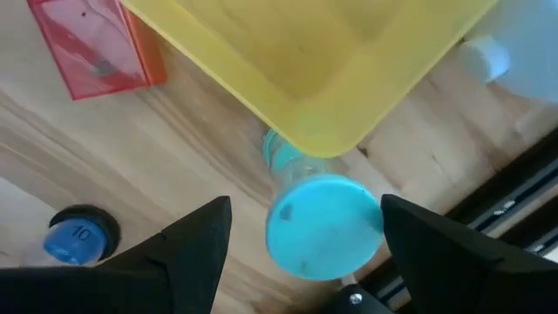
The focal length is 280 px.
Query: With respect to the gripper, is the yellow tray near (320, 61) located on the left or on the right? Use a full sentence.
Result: To line up with the yellow tray near (320, 61), the gripper must shift right.
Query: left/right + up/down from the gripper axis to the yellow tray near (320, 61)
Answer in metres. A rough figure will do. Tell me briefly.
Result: Go 0.01 metres right and 0.05 metres up.
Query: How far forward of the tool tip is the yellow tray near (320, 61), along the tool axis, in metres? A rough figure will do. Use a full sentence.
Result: Along where the gripper points, the separation between its tips and the yellow tray near (320, 61) is 0.09 metres.
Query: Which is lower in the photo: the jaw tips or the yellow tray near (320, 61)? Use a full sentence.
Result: In the photo, the jaw tips appear lower than the yellow tray near (320, 61).
